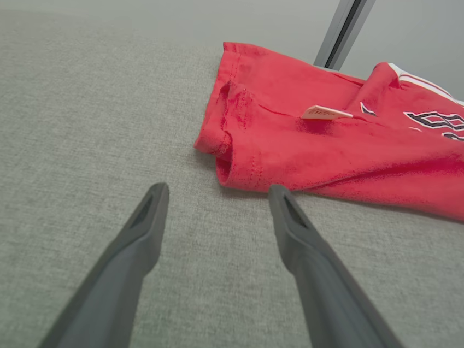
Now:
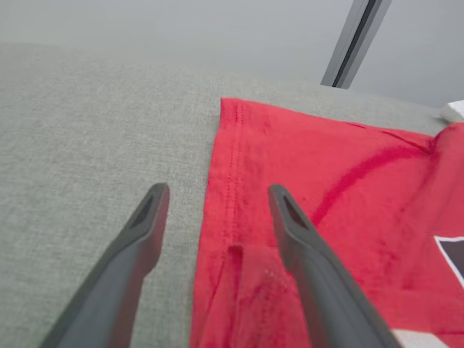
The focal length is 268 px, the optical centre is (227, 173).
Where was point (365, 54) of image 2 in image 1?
[353, 44]
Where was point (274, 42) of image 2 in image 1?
[269, 27]
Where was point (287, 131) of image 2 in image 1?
[274, 90]
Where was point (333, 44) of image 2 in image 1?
[323, 32]
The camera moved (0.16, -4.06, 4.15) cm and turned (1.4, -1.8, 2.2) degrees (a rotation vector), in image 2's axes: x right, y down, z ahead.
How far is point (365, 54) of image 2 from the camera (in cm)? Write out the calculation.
In image 1: (353, 44)
Lens distortion: small
With the camera's turn undone = (353, 44) rotated by (-1.4, 1.8, -2.2) degrees = (357, 45)
Parallax in y = 45 - 54 = -9 px, too small to triangulate
Depth: about 57.3 cm
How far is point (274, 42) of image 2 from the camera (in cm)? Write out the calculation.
In image 1: (269, 27)
Lens distortion: small
With the camera's turn undone = (269, 27) rotated by (-1.4, 1.8, -2.2) degrees = (272, 33)
Parallax in y = 33 - 42 = -9 px, too small to triangulate
Depth: about 56.2 cm
